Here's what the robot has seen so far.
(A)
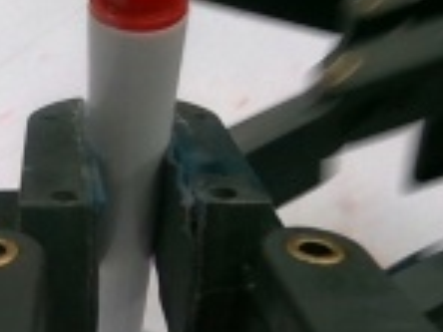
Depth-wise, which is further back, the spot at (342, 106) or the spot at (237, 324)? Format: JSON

{"answer": "spot at (342, 106)"}

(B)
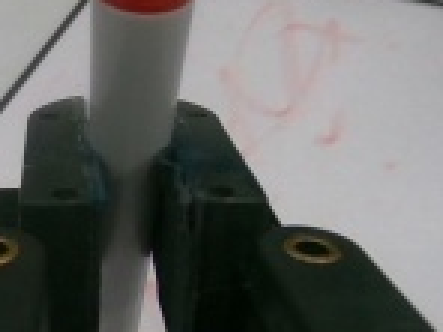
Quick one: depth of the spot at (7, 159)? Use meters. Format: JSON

{"answer_m": 0.199}

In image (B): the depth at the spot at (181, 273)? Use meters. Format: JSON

{"answer_m": 0.086}

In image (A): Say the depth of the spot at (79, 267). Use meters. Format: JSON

{"answer_m": 0.080}

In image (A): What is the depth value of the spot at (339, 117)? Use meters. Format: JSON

{"answer_m": 0.144}

